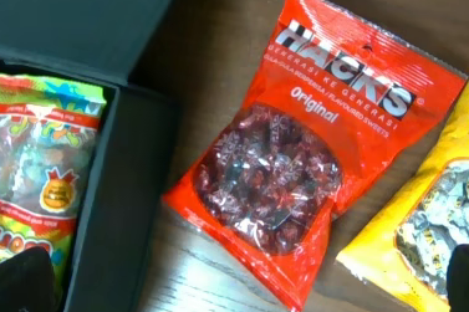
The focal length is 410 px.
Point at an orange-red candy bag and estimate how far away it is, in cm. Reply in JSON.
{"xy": [351, 93], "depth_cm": 23.1}
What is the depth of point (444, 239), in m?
0.218
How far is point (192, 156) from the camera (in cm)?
28.2
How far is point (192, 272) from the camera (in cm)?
27.9
